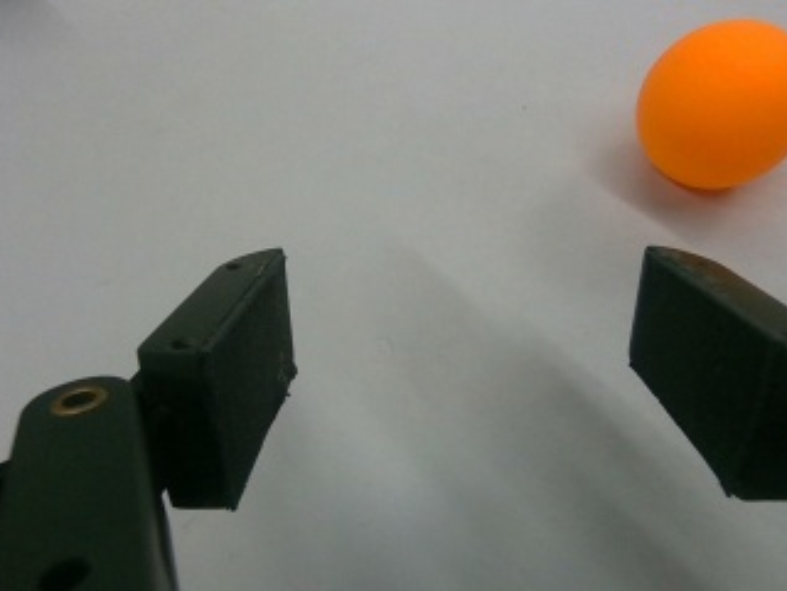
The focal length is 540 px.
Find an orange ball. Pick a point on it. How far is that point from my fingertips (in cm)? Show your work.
Where the fingertips would meet: at (466, 336), depth ~ 11.2 cm
Orange ball: at (726, 92), depth ~ 12.5 cm
Ahead = object depth - fingertip depth = 12.5 - 11.2 = 1.3 cm
Right of the fingertips ~ 6.2 cm
Down from the fingertips ~ -5.6 cm
Straight-line distance = sqrt(ahead**2 + right**2 + down**2) = sqrt(1.3**2 + 6.2**2 + (-5.6)**2) = 8.5 cm
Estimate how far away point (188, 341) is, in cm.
7.1
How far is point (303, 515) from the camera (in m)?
0.121
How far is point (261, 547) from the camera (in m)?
0.119
